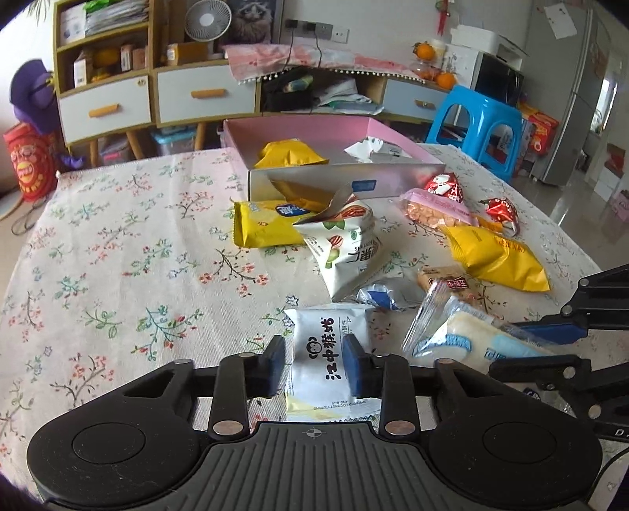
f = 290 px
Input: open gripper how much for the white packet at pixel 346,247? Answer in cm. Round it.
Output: Around 5cm across.
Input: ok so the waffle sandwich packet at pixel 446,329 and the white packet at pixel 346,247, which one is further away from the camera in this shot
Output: the white packet
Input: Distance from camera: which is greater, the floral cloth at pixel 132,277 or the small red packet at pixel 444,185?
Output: The small red packet, by depth.
